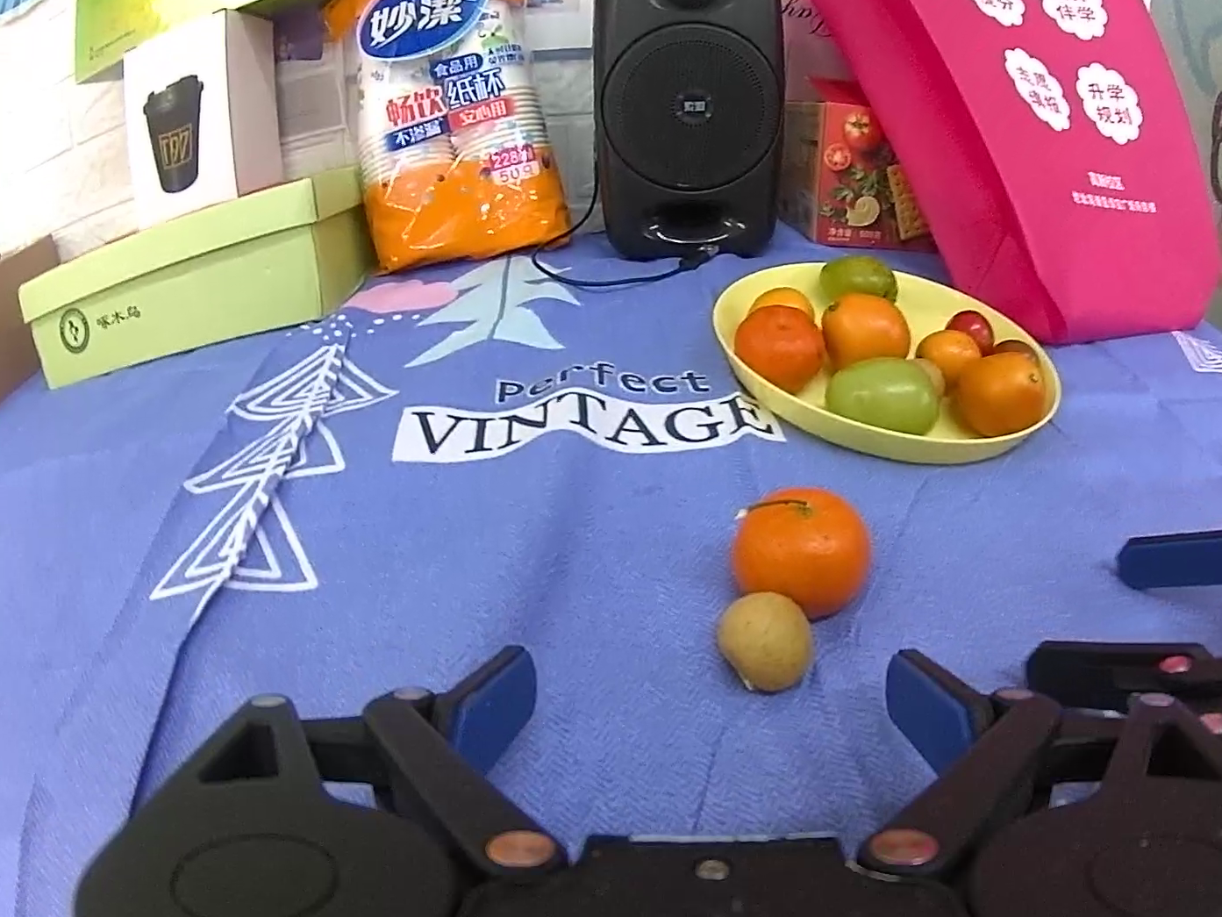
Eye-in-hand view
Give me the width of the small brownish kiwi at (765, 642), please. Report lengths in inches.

0.9 in

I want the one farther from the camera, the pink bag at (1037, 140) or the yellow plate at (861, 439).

The pink bag

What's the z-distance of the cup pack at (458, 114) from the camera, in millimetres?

374 mm

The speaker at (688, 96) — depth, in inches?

14.4 in

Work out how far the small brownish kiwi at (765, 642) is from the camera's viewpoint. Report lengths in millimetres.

165 mm

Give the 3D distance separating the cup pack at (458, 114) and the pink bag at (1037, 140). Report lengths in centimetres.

39.6 cm

